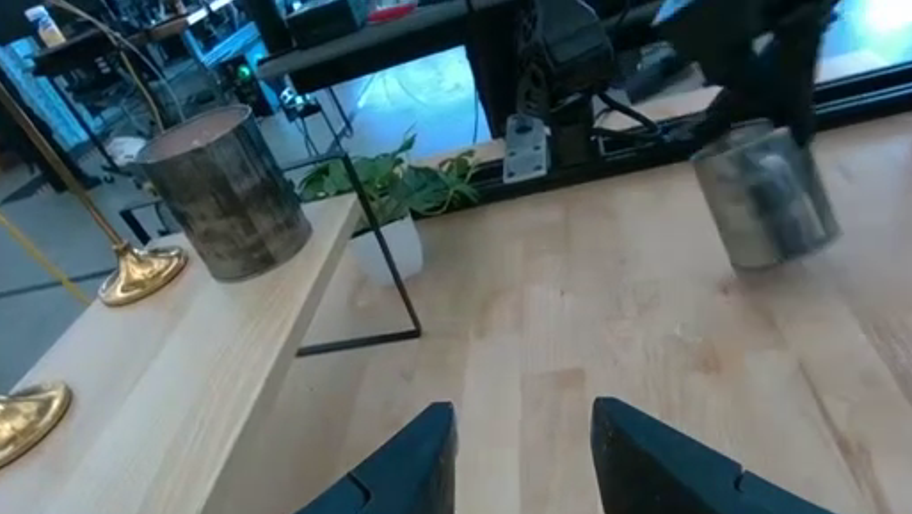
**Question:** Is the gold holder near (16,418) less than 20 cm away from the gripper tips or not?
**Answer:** no

